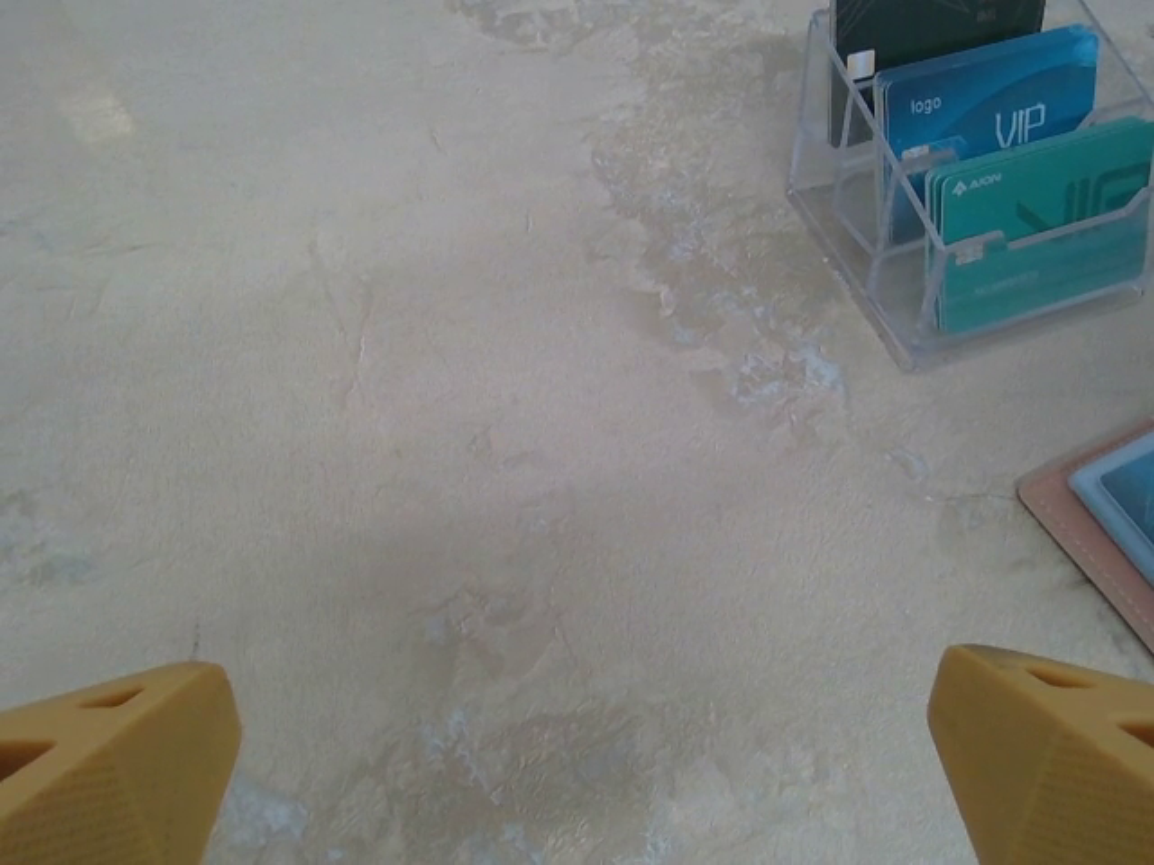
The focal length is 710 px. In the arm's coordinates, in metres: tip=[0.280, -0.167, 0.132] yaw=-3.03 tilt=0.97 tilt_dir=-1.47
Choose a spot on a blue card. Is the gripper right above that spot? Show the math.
Blue card: pixel (983, 100)
Spot straight below the gripper: (567, 757)
Gap right in the image ≈ 0.144 m
Gap up in the image ≈ 0.204 m
Image right, in the arm's axes = (cos(yaw), sin(yaw)) = (cos(-3.03), sin(-3.03)) = (-0.994, -0.111)
Image up, in the arm's axes = (-sin(yaw), cos(yaw)) = (0.111, -0.994)
Move = gap right × image right + gap up × image up = 0.144 × (-0.994, -0.111) + 0.204 × (0.111, -0.994) = (-0.120, -0.219) m
Goal = tip + move = (0.280, -0.167) + (-0.120, -0.219) = (0.160, -0.386) m
Length of the move = √((-0.120)² + (-0.219)²) = 0.250 m
Lined up (within 0.02 m)? 0.250 ≥ 0.02, so no
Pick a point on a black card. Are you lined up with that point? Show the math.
Black card: pixel (879, 35)
Spot straight below the gripper: (567, 757)
Gap right in the image ≈ 0.108 m
Gap up in the image ≈ 0.226 m
Image right, in the arm's axes = (cos(yaw), sin(yaw)) = (cos(-3.03), sin(-3.03)) = (-0.994, -0.111)
Image up, in the arm's axes = (-sin(yaw), cos(yaw)) = (0.111, -0.994)
Move = gap right × image right + gap up × image up = 0.108 × (-0.994, -0.111) + 0.226 × (0.111, -0.994) = (-0.082, -0.237) m
Goal = tip + move = (0.280, -0.167) + (-0.082, -0.237) = (0.198, -0.404) m
Length of the move = √((-0.082)² + (-0.237)²) = 0.251 m
Lined up (within 0.02 m)? 0.251 ≥ 0.02, so no
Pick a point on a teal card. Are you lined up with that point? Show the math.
Teal card: pixel (1007, 202)
Spot straight below the gripper: (567, 757)
Gap right in the image ≈ 0.147 m
Gap up in the image ≈ 0.167 m
Image right, in the arm's axes = (cos(yaw), sin(yaw)) = (cos(-3.03), sin(-3.03)) = (-0.994, -0.111)
Image up, in the arm's axes = (-sin(yaw), cos(yaw)) = (0.111, -0.994)
Move = gap right × image right + gap up × image up = 0.147 × (-0.994, -0.111) + 0.167 × (0.111, -0.994) = (-0.128, -0.182) m
Goal = tip + move = (0.280, -0.167) + (-0.128, -0.182) = (0.152, -0.349) m
Length of the move = √((-0.128)² + (-0.182)²) = 0.223 m
Lined up (within 0.02 m)? 0.223 ≥ 0.02, so no
